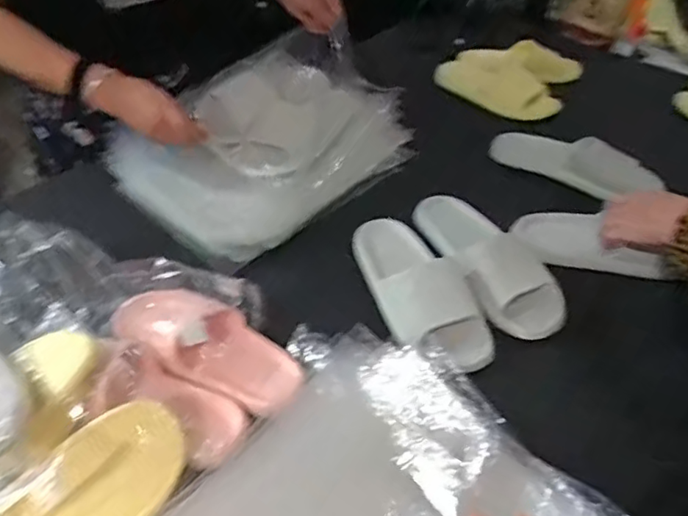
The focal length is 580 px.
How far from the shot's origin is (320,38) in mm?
1051

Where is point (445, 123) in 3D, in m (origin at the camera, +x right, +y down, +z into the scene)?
(0.203, -0.271, 1.166)

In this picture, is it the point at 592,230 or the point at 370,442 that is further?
the point at 592,230

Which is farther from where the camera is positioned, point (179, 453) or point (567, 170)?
point (567, 170)

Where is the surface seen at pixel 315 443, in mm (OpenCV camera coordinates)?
(-29, 192, 600)

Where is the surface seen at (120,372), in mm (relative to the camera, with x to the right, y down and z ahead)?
(-234, 119, 607)

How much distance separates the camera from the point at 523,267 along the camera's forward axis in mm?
798

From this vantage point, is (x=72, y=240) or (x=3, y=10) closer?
(x=72, y=240)

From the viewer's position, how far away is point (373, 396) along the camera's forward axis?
1.988ft

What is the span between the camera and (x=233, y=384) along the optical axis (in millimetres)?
669

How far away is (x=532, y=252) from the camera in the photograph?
83.9cm

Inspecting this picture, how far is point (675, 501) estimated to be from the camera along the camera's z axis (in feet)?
2.730

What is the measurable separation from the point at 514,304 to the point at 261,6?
2.497ft

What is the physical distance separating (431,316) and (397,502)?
0.260m

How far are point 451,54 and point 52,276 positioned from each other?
1.084m

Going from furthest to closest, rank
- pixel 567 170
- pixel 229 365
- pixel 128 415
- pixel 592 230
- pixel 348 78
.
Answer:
pixel 348 78 > pixel 567 170 > pixel 592 230 > pixel 229 365 > pixel 128 415

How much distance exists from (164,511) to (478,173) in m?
0.754

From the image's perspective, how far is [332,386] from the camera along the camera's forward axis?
2.028ft

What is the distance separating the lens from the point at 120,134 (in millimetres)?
960

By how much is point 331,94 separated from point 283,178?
0.717ft

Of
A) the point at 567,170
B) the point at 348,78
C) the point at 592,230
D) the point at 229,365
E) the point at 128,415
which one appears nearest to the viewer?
the point at 128,415

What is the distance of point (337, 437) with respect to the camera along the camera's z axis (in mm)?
598

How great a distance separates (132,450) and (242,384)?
0.145 metres
